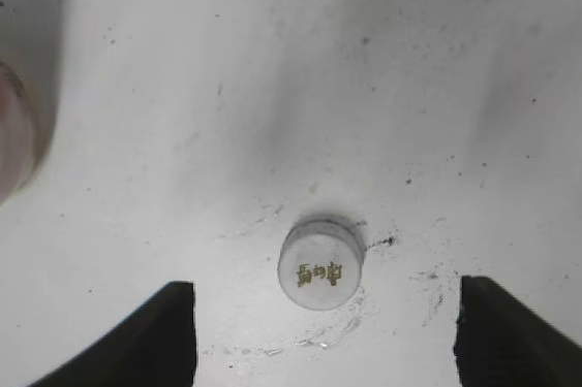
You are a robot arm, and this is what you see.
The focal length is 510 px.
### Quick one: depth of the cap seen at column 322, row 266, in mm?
~168 millimeters

